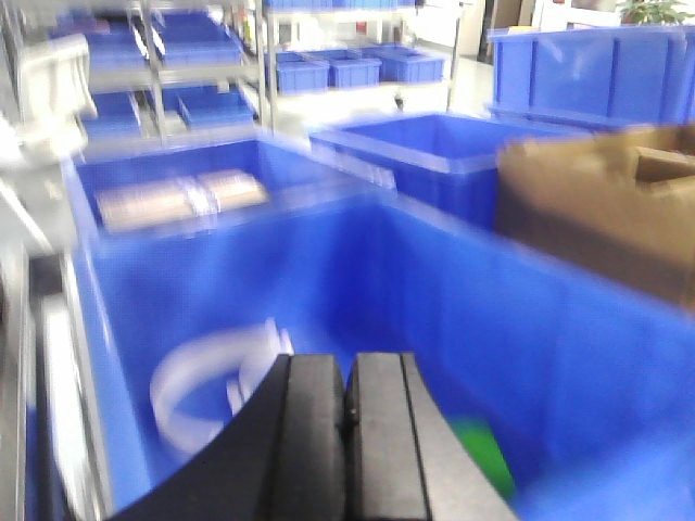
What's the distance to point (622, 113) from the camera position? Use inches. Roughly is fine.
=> 39 in.
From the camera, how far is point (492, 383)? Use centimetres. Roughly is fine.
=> 49 cm.
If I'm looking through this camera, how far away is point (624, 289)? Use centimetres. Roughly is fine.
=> 56 cm.
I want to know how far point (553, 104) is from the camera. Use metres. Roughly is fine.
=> 1.13 m.
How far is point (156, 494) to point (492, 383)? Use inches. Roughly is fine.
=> 18 in.
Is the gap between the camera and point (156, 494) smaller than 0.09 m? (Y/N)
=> Y.
